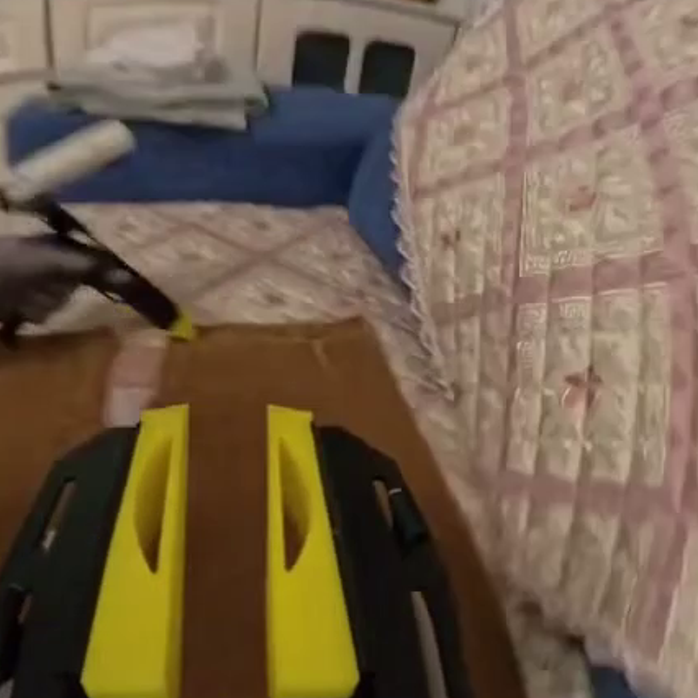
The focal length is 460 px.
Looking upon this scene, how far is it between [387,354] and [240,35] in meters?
0.914

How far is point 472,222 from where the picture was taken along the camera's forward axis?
46.7 cm

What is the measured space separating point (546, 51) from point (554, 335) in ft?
1.194

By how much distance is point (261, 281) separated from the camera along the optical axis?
61.0 cm

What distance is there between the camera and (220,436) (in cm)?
37.7

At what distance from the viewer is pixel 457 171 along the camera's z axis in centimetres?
51.3

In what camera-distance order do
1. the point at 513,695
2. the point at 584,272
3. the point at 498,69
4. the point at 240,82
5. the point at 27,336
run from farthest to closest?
the point at 240,82, the point at 498,69, the point at 27,336, the point at 584,272, the point at 513,695

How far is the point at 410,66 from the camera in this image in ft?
3.627

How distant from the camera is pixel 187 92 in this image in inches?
26.37

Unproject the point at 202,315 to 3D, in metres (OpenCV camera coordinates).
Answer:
(-0.169, -0.042, 0.523)

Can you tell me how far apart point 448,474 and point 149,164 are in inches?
26.74

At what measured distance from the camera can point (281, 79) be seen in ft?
3.470

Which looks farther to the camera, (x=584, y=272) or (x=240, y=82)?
(x=240, y=82)

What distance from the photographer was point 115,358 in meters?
0.430

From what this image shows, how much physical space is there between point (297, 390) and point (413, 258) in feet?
0.687

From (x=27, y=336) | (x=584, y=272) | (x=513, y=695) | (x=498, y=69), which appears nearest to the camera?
(x=513, y=695)

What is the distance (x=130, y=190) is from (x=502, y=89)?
1.994 ft

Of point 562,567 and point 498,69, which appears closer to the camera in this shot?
point 562,567

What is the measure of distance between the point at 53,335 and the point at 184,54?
1.743 ft

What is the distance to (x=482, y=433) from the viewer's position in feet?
1.292

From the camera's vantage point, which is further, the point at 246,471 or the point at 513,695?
the point at 246,471

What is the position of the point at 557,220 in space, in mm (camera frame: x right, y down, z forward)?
(183, -112, 383)

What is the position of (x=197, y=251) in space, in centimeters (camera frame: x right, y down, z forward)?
(-21.6, -14.8, 64.8)
